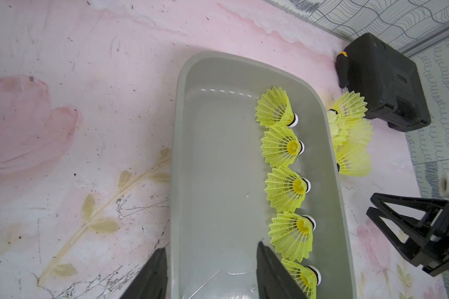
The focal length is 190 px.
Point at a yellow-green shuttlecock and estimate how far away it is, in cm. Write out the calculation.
Pixel: (281, 146)
Endpoints: (265, 158), (294, 134)
Apparent span = √((294 - 265)² + (158 - 134)²) = 38 px
True span ≈ 5.8 cm
Depth = focal length · true span / apparent span = 190 · 5.8 / 38 = 29.0 cm
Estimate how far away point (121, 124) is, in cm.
23.8
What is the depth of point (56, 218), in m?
0.19
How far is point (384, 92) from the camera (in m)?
0.41
